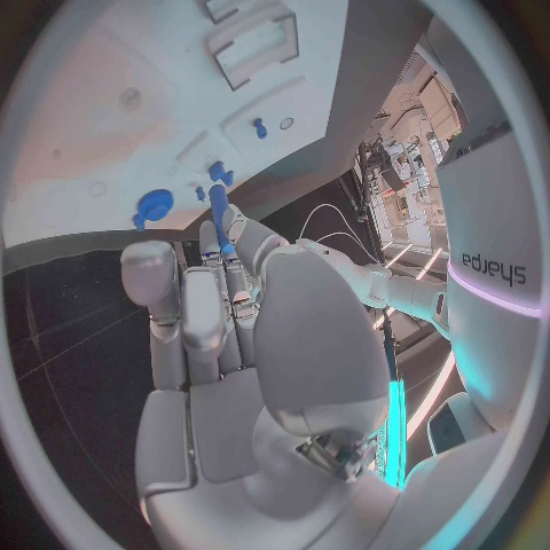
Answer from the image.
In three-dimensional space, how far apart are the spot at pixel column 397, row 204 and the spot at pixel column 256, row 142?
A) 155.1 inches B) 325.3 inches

A

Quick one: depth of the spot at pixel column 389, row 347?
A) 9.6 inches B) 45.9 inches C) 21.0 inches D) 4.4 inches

C

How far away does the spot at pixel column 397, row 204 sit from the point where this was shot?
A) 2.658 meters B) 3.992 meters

A

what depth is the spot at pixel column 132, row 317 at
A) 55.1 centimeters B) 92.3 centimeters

A

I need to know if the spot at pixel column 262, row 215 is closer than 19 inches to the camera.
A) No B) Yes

A

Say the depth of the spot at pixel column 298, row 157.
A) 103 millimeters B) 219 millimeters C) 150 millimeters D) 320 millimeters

D

